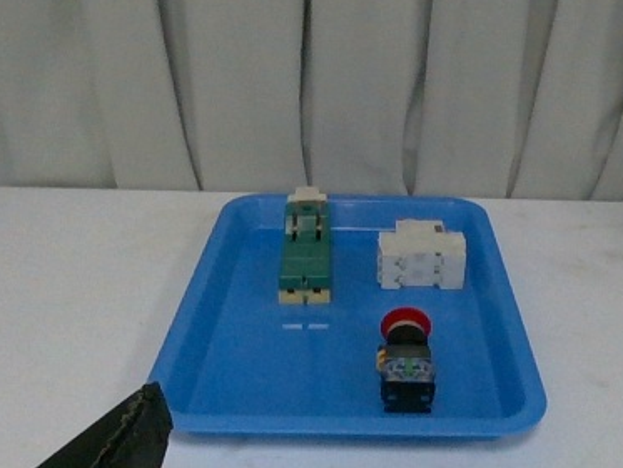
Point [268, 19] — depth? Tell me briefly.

It's about 64.2 cm away.

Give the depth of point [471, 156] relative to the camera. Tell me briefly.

Maybe 70.8 cm.

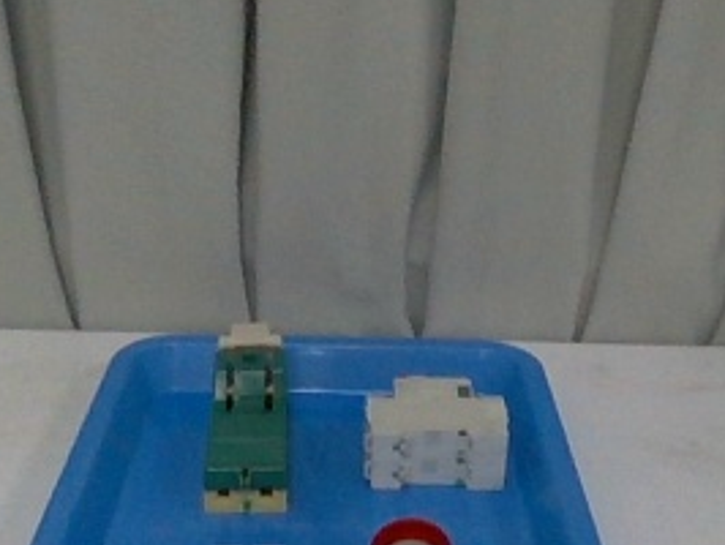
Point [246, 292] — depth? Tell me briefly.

It's about 74.5 cm away.

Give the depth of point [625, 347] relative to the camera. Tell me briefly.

Maybe 76.5 cm.

